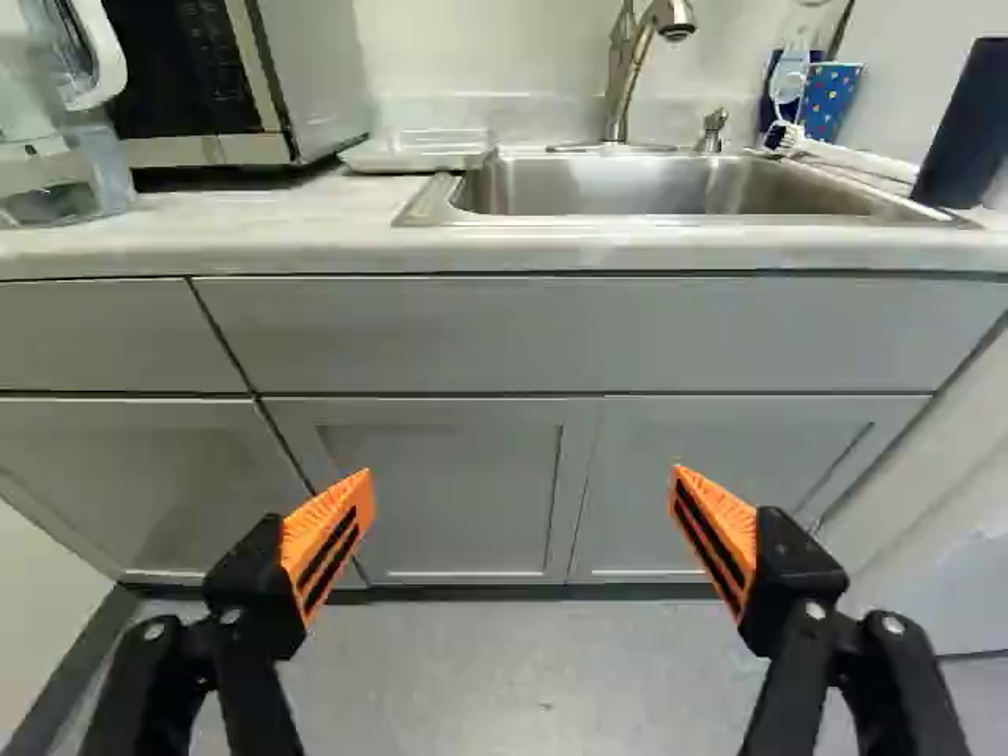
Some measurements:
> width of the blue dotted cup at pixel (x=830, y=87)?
8.0 cm
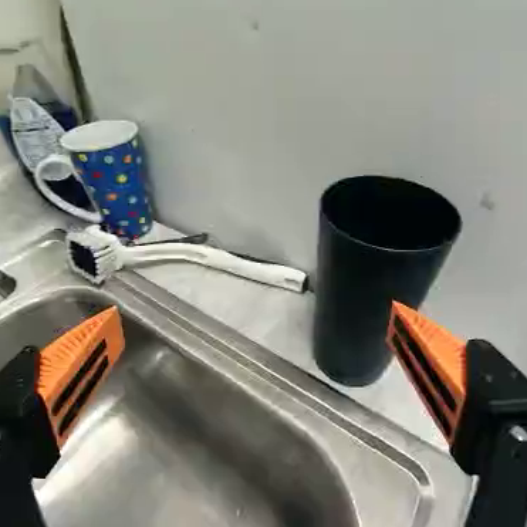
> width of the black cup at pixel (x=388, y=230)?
7.4 cm
